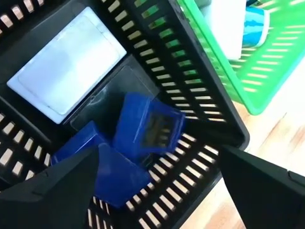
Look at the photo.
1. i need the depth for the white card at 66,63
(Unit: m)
0.116
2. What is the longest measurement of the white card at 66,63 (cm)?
6.1
